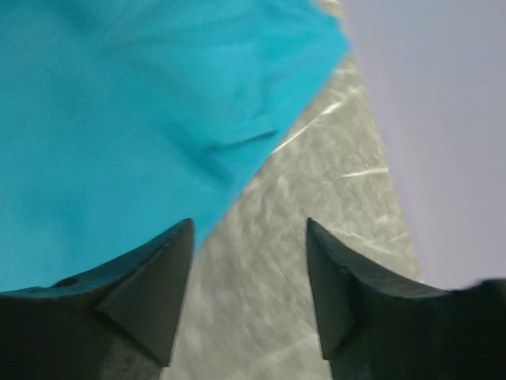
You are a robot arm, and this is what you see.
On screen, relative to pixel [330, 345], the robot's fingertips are higher.
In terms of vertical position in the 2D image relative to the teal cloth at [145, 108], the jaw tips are further down.
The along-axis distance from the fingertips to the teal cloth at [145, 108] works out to 9.3 cm.
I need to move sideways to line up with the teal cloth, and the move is 7.2 cm to the left.
